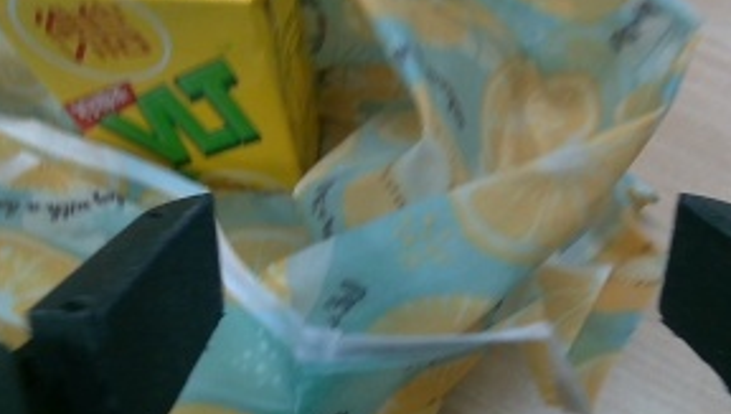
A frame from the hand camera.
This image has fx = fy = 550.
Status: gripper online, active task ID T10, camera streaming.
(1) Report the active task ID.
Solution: T10
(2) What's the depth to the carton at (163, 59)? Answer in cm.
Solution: About 13.7 cm.
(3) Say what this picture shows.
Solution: A yellow carton with green lettering sits among crumpled light blue material printed with lemons, with dark gripper fingers at the edges.
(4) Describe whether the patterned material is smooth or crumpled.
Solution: The patterned material is crumpled and creased.
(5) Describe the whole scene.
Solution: Crumpled light blue material with a yellow lemon print and pale edging fills most of the view, resting on a pale surface. A yellow carton with large green letters and a small red label is at the upper left. Two dark gripper fingers reach in from the left and right sides.
